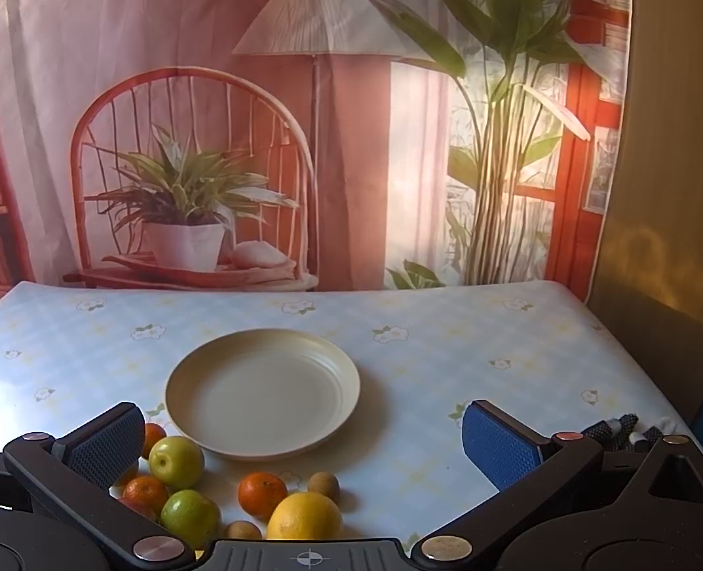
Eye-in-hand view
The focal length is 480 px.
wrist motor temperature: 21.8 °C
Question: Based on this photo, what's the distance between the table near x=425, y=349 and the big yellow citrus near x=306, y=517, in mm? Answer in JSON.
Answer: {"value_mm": 317}

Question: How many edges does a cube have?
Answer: 12 edges

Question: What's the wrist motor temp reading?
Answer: 21.8 °C

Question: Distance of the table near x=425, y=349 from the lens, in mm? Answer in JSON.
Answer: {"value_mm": 601}

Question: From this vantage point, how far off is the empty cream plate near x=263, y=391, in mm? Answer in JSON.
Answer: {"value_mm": 516}

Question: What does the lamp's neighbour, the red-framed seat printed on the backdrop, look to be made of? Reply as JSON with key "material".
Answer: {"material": "wood"}

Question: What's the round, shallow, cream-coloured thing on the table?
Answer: a plate

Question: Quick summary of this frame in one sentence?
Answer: A gripper with two blue-padded fingers faces a table holding a plate and assorted fruit, with a printed room scene hanging behind it.

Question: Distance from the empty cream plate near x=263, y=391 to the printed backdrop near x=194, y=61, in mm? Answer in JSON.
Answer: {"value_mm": 484}

